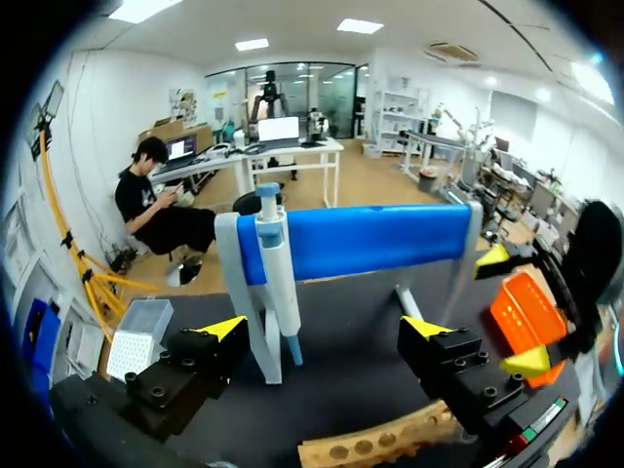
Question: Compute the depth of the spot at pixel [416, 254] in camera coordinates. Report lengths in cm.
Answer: Close to 21.6 cm.

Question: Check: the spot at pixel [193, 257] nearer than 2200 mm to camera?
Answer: yes

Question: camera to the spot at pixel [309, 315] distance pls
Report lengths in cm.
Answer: 39.6 cm or so.

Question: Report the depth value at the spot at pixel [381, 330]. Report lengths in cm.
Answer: The spot at pixel [381, 330] sits about 36.8 cm away.

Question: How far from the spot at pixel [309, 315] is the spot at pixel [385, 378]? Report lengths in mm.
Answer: It's about 193 mm.

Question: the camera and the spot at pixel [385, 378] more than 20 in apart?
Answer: no

